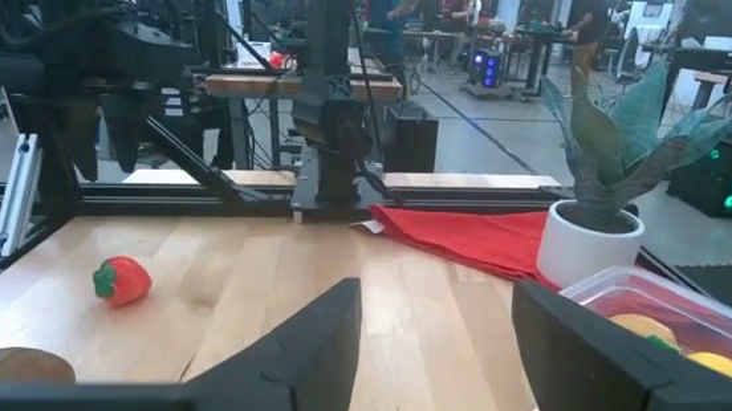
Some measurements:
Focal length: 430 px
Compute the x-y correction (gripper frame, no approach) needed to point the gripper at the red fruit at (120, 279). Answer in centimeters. left 25.9 cm, then down 12.1 cm
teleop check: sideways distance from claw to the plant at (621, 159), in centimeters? right 20.8 cm
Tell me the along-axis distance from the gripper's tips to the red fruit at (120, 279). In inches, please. about 10.0 in
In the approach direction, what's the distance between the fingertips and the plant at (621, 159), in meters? about 0.311 m
